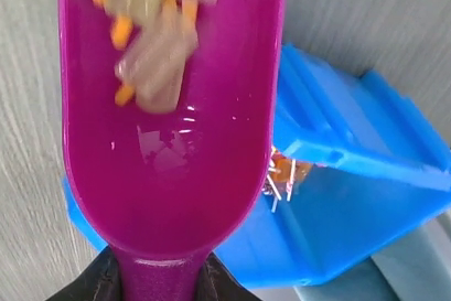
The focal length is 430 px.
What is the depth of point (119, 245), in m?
0.121
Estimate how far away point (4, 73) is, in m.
0.245
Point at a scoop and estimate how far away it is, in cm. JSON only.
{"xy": [163, 184], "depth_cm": 13.2}
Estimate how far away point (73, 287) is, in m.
0.099
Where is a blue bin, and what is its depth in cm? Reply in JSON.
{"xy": [386, 173], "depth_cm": 23.2}
